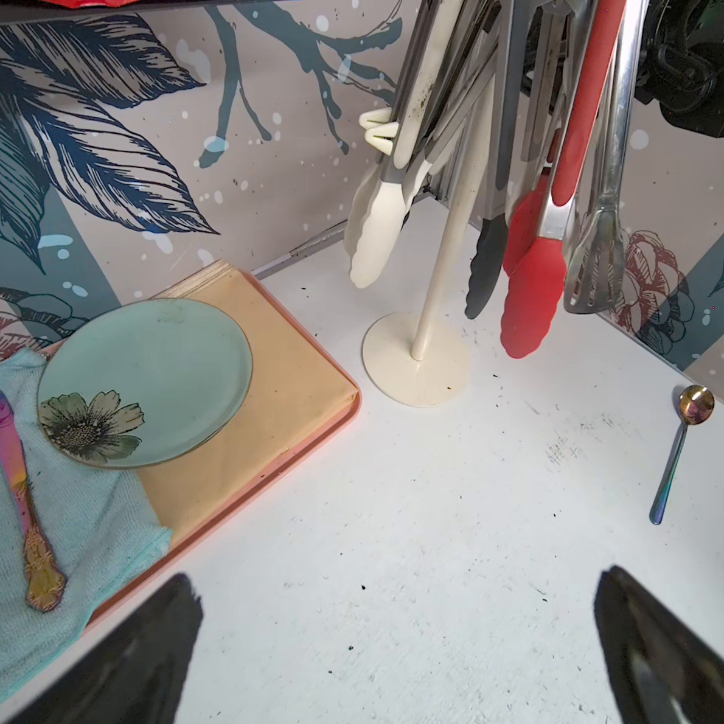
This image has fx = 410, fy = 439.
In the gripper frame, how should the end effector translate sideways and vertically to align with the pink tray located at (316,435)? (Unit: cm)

left by 7.9 / down by 17.6

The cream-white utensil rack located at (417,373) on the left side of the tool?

No.

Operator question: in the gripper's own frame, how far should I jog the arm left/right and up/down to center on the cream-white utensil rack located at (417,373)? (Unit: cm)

right by 3.3 / down by 15.6

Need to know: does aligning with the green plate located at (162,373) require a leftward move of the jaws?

Yes.

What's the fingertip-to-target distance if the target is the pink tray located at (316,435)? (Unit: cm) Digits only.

34.7

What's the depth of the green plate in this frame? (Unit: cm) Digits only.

43.9

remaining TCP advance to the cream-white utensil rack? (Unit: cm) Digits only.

37.8

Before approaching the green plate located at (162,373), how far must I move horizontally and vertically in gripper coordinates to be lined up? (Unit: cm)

left by 24.4 / down by 12.5

